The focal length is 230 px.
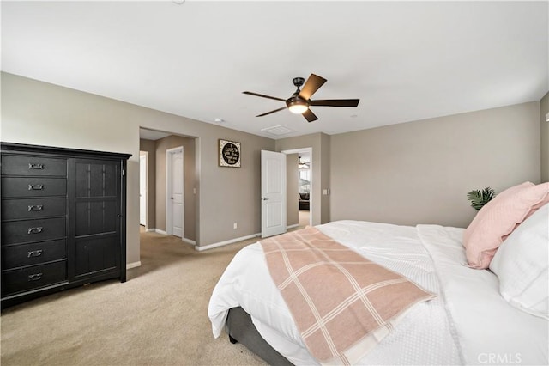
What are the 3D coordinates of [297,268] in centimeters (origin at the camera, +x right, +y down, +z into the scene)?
(14, 54, 142)

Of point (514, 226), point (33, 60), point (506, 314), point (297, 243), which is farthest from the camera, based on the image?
point (33, 60)

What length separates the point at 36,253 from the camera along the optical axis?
7.55 feet

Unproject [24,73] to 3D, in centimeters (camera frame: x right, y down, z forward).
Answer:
(-273, -119, 246)

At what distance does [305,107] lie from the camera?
2451 mm

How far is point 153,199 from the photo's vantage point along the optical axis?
19.7ft

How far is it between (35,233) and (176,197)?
121 inches

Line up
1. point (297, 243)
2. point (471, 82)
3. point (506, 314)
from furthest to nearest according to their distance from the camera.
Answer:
point (471, 82)
point (297, 243)
point (506, 314)

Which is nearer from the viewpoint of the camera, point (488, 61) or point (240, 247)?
point (488, 61)

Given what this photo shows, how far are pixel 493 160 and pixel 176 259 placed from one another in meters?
5.28

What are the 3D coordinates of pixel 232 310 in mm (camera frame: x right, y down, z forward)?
(-327, 981, 1738)

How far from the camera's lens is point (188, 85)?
2.75m

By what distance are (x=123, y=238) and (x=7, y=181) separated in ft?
3.91

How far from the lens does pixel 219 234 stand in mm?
4562

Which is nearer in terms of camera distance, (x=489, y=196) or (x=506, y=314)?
(x=506, y=314)

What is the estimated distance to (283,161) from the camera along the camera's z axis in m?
5.71

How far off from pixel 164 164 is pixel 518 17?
6.13 m

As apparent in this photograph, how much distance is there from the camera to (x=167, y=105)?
342cm

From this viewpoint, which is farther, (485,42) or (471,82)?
(471,82)

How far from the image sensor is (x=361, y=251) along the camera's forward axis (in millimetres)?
1747

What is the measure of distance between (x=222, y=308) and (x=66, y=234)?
2100 millimetres

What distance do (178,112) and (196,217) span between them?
2.00 m

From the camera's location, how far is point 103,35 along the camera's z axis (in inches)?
72.3
